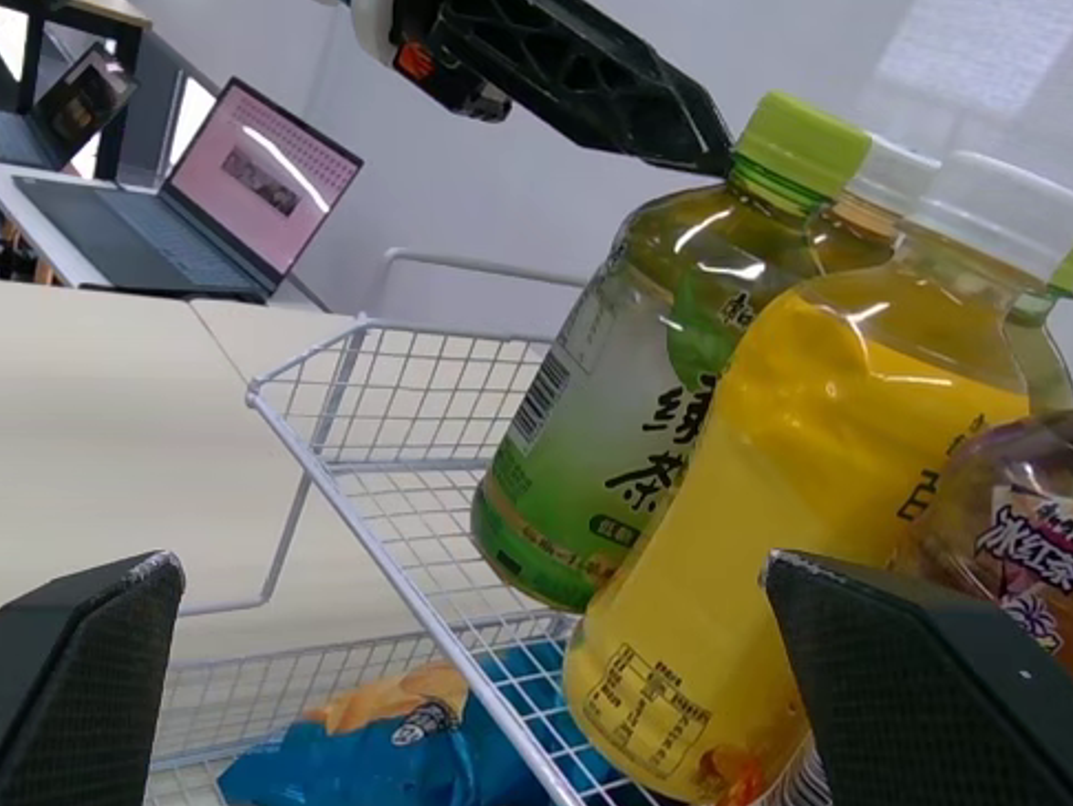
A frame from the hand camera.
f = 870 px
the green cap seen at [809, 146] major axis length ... 2.7 cm
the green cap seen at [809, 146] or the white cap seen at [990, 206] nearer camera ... the white cap
